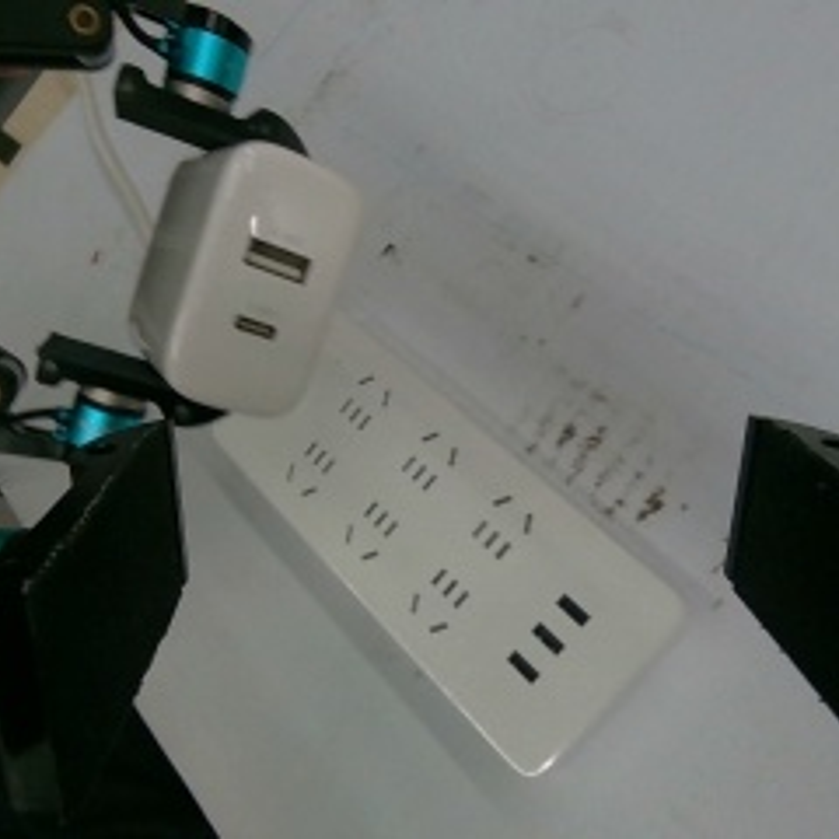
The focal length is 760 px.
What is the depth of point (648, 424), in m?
0.310
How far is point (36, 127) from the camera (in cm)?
55.1
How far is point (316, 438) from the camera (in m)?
0.341
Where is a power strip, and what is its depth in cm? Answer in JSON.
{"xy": [529, 617], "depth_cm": 28.1}
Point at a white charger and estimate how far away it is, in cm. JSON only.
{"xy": [260, 211], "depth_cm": 13.3}
